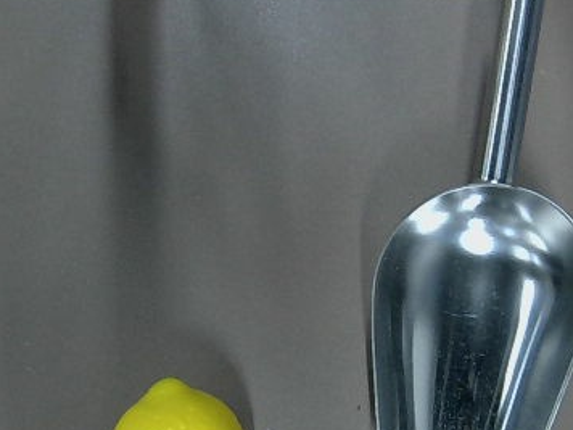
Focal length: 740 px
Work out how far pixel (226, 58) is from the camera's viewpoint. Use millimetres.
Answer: 379
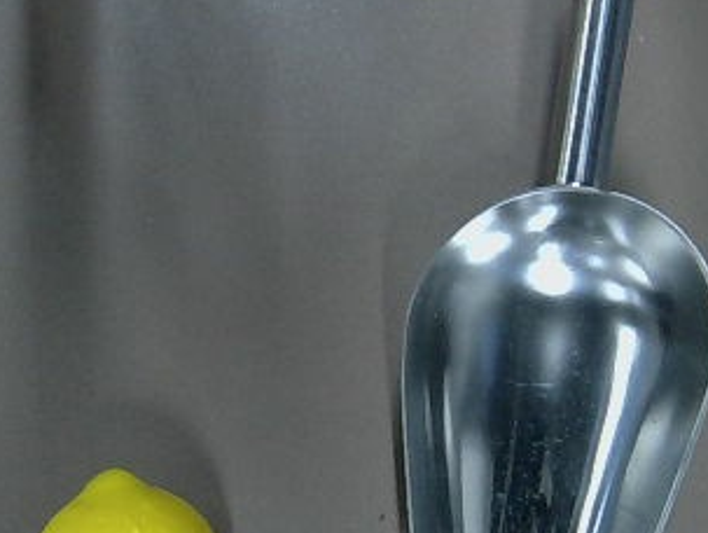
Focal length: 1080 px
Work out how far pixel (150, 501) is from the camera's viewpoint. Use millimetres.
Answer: 318
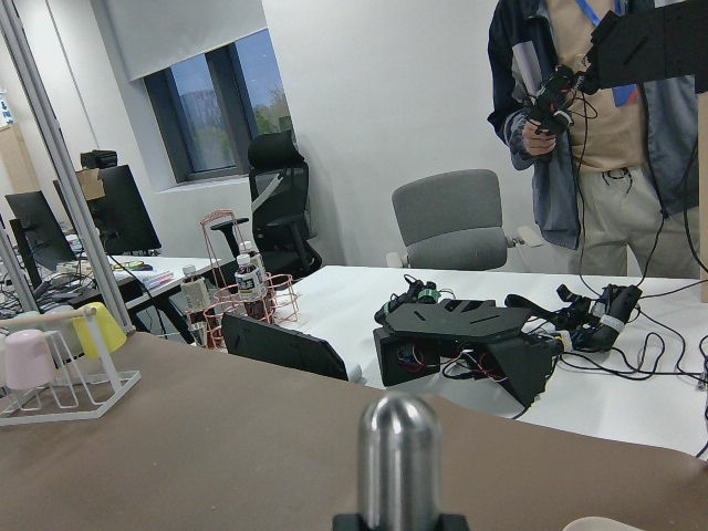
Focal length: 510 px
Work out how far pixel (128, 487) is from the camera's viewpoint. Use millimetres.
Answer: 671
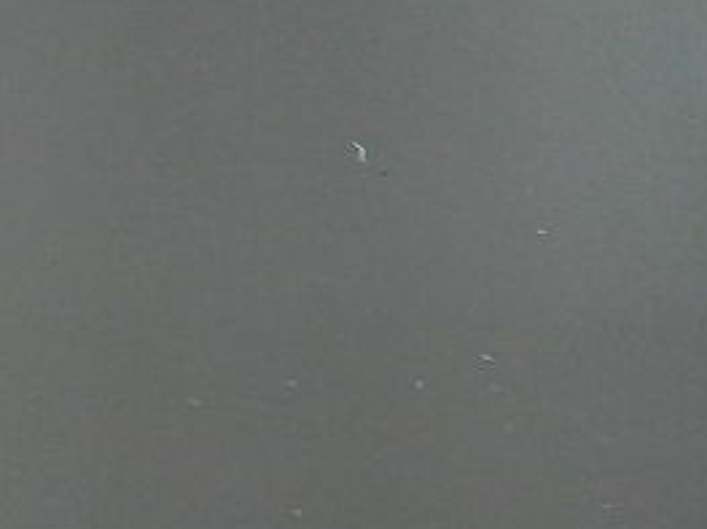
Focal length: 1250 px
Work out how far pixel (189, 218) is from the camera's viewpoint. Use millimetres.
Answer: 424
